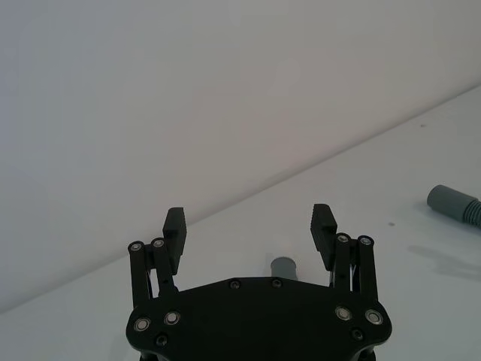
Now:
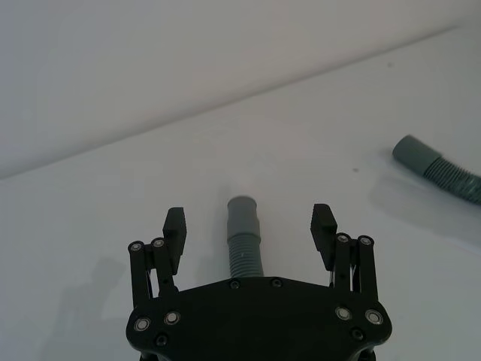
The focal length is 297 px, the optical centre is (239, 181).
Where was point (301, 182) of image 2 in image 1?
hidden
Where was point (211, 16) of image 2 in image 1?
[244, 122]
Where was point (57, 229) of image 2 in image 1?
hidden
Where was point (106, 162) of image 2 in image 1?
hidden
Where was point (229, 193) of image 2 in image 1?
[271, 256]
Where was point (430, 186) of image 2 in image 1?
[476, 231]
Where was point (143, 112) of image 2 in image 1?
[202, 200]
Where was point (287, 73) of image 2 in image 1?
[321, 151]
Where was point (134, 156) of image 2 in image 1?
[195, 234]
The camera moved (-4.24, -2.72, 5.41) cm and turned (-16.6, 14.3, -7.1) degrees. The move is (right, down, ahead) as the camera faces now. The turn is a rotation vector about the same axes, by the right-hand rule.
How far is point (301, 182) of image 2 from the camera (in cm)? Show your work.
Match in image 1: hidden, so can't triangulate
Depth by eye ≈ 30.0 cm
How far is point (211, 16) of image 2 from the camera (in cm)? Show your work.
Match in image 1: (244, 122)
Lens distortion: small
Without the rotation = (244, 122) rotated by (16.6, -14.3, 7.1) degrees = (179, 17)
Disparity in x = 179 - 211 = -32 px
Pixels from centre = 179 - 239 = -60 px
Depth = (focal length × move right - pixels from centre × move ahead) / disparity = (297 × (-4.24) - (-60) × 5.41) / (-32) = (-1259.28 - (-324.6)) / (-32) = -934.68 / (-32) = 29.2 cm
